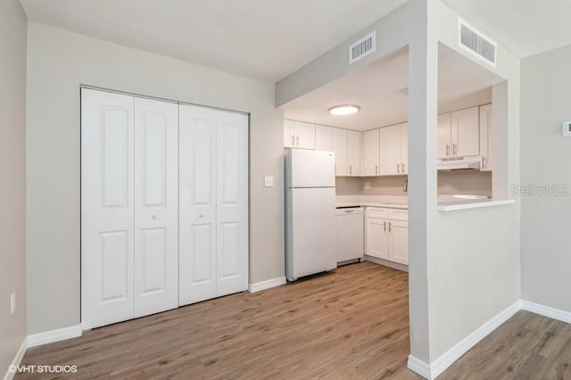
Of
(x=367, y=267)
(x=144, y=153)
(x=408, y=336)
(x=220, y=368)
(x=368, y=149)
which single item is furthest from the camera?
(x=368, y=149)

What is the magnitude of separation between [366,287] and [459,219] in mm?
1675

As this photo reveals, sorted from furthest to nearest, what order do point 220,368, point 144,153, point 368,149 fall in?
point 368,149, point 144,153, point 220,368

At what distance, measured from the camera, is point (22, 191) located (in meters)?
2.02

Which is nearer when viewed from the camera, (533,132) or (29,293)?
(29,293)

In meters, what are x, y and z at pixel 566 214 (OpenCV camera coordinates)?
(2.54, 0.22, 2.46)

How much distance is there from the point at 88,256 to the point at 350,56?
9.31 ft

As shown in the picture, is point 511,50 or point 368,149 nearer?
point 511,50

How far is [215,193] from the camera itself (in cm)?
302

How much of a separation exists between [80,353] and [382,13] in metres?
3.35

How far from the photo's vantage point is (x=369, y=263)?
4.39 m

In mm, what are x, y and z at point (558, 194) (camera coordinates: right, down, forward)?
(2503, 45, 2504)

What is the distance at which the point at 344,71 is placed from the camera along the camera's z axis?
2438 mm

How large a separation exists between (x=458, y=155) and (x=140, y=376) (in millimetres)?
4097

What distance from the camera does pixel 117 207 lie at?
247 cm

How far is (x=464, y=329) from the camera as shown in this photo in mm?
2029

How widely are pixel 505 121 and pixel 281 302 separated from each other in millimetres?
2835

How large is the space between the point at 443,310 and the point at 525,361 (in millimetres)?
687

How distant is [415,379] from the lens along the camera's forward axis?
171 centimetres

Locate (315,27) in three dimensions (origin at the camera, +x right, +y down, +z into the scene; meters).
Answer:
(0.24, -1.32, 2.22)

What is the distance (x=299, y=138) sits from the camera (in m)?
4.25

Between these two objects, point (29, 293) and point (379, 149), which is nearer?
point (29, 293)

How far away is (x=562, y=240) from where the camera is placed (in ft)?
8.18
